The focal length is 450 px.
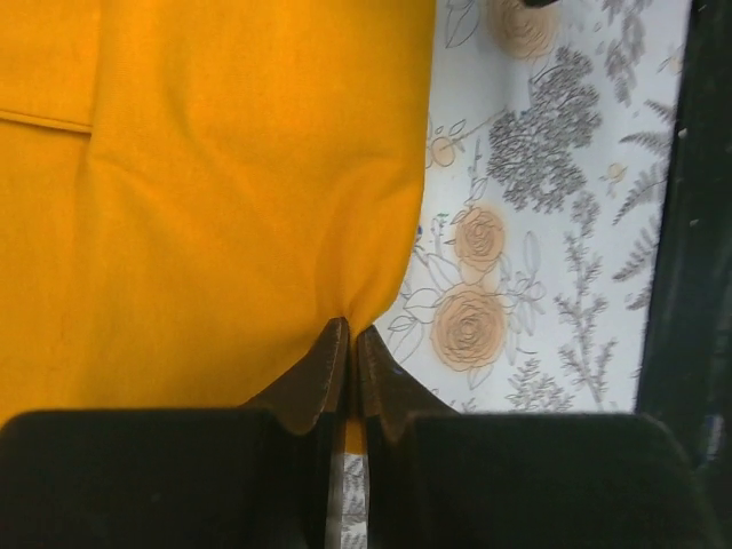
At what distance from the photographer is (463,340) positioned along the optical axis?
20.5 cm

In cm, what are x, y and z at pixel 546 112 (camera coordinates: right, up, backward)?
(9.1, 8.0, -21.4)

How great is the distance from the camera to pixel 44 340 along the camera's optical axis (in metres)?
0.141

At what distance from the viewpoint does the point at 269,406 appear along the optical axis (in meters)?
0.079

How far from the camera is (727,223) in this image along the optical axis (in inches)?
10.46

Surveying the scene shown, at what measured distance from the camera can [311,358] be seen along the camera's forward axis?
0.355 ft

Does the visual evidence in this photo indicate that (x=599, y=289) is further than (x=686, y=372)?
No

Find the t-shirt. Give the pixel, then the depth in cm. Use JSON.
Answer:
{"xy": [217, 172], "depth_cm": 14.8}

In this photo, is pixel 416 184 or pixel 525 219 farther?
pixel 525 219

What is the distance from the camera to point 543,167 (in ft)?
0.706

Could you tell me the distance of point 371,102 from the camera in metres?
0.150

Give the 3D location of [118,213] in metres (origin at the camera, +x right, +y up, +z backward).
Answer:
(-0.076, 0.021, -0.141)

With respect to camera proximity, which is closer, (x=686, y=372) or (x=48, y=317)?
(x=48, y=317)

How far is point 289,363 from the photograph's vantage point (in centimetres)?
15.7

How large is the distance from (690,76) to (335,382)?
0.281 m

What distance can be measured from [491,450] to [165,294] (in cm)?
13.7

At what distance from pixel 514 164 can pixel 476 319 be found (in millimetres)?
75

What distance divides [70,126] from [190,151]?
3.7 centimetres
